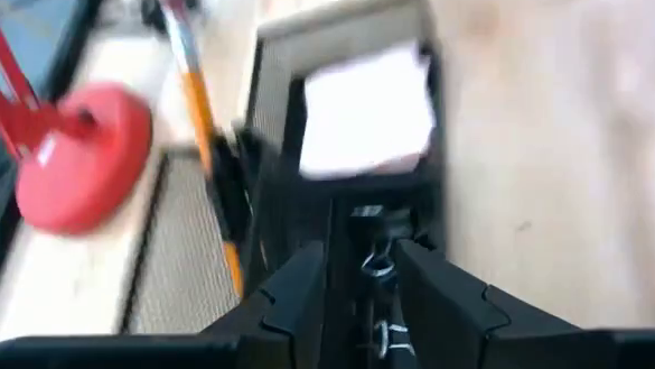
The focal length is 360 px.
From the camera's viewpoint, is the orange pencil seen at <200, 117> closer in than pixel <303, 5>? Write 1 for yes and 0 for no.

1

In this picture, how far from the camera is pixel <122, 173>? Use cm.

approximately 29.9 cm

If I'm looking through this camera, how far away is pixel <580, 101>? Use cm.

approximately 18.7 cm

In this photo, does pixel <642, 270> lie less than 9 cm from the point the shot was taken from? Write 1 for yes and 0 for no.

0

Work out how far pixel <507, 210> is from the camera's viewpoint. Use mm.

approximately 182 mm

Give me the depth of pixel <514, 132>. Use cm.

approximately 19.5 cm

